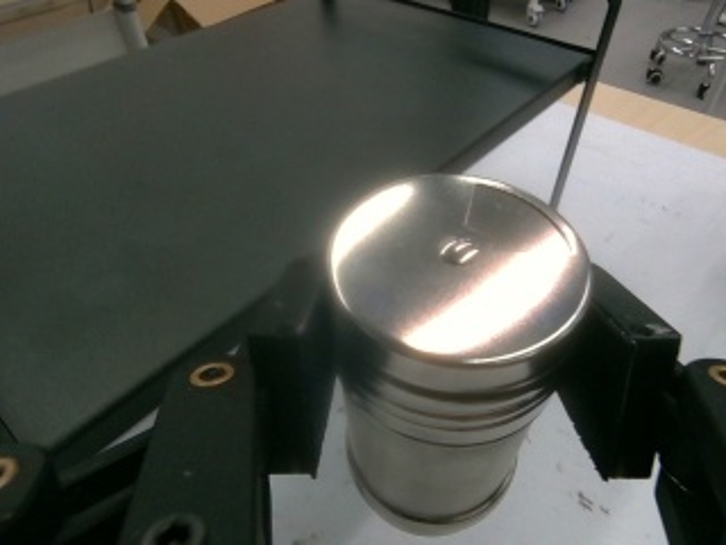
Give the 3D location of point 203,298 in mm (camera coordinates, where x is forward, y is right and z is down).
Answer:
(151, -48, 8)

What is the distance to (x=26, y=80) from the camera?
1.419 metres

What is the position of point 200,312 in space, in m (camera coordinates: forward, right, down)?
(0.148, -0.047, 0.012)

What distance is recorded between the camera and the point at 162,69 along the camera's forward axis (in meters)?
0.265

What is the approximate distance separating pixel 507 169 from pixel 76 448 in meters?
0.404

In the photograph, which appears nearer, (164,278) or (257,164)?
(164,278)

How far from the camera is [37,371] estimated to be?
5.34 inches

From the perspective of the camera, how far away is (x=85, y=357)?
13.8 cm

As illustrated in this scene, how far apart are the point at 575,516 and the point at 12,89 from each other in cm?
170.3

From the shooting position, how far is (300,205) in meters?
0.181

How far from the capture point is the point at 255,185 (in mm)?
191

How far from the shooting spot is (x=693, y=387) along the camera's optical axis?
0.199ft

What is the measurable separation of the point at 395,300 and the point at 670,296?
1.123 feet

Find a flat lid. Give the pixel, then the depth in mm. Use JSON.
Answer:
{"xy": [452, 341], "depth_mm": 59}

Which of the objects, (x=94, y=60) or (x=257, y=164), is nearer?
(x=257, y=164)

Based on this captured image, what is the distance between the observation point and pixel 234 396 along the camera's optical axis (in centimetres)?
6.3

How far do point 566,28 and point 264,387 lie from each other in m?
2.785

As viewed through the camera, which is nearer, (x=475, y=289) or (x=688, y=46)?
(x=475, y=289)
